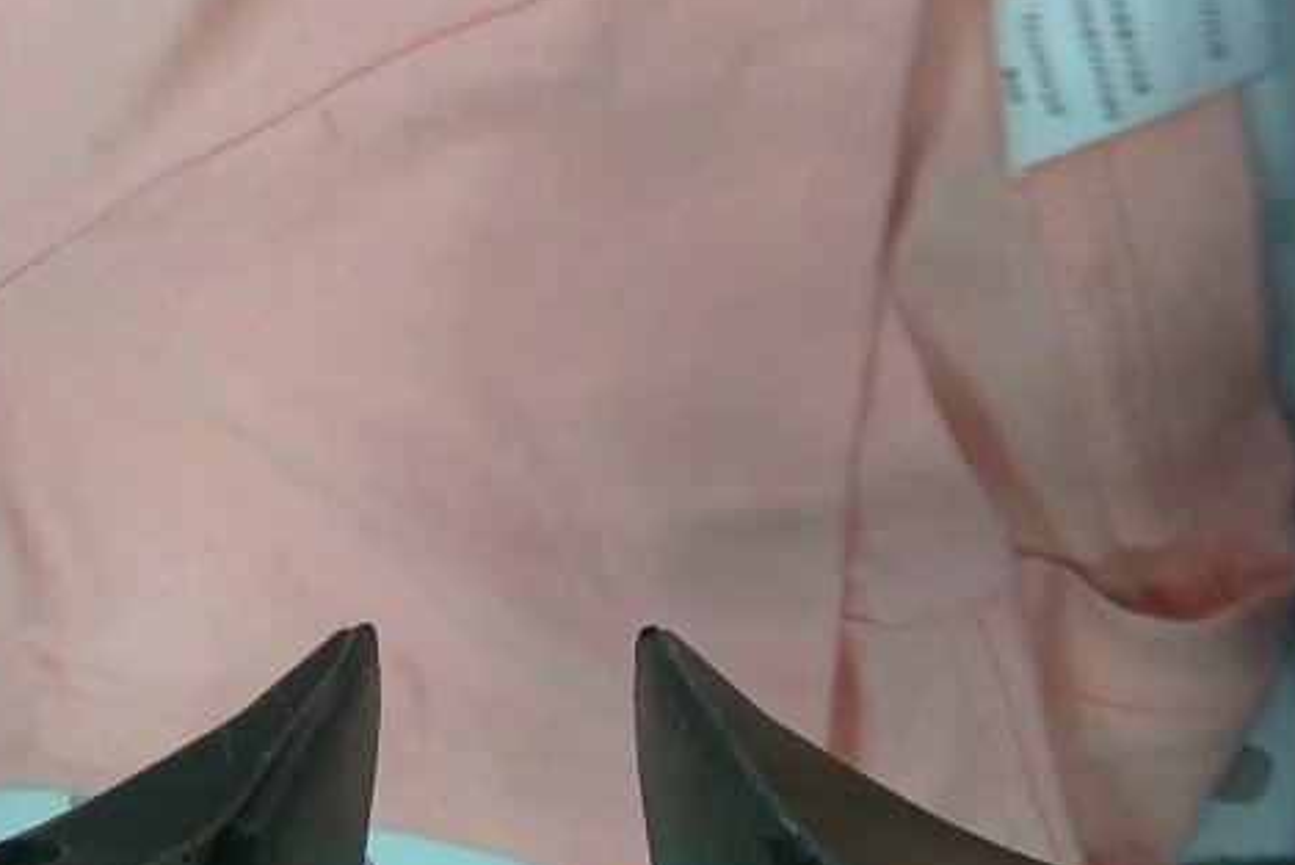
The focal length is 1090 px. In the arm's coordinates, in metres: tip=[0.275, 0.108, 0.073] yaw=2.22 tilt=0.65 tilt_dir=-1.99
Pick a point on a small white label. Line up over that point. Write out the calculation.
Small white label: at (1138, 23)
Spot straight below the gripper: (623, 522)
Gap right in the picture: about 0.073 m
Gap up in the picture: about 0.083 m
Picture right, in the arm's axes = (cos(yaw), sin(yaw)) = (cos(2.22), sin(2.22)) = (-0.605, 0.797)
Picture up, in the arm's axes = (-sin(yaw), cos(yaw)) = (-0.797, -0.605)
Move = gap right * picture right + gap up * picture up = 0.073 * (-0.605, 0.797) + 0.083 * (-0.797, -0.605) = (-0.110, 0.008) m
New position = tip + move = (0.275, 0.108) + (-0.110, 0.008) = (0.165, 0.116) m
Length of the move = sqrt((-0.110)^2 + 0.008^2) = 0.110 m
Lined up to begin with (within 0.02 m)? 0.110 >= 0.02, so no
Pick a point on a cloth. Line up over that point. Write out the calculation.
Cloth: at (169, 261)
Spot straight below the gripper: (623, 522)
Gap right in the picture: about -0.089 m
Gap up in the picture: about 0.047 m
Picture right, in the arm's axes = (cos(yaw), sin(yaw)) = (cos(2.22), sin(2.22)) = (-0.605, 0.797)
Picture up, in the arm's axes = (-sin(yaw), cos(yaw)) = (-0.797, -0.605)
Move = gap right * picture right + gap up * picture up = -0.089 * (-0.605, 0.797) + 0.047 * (-0.797, -0.605) = (0.016, -0.099) m
New position = tip + move = (0.275, 0.108) + (0.016, -0.099) = (0.291, 0.009) m
Length of the move = sqrt(0.016^2 + (-0.099)^2) = 0.100 m
Lined up to begin with (within 0.02 m)? 0.100 >= 0.02, so no
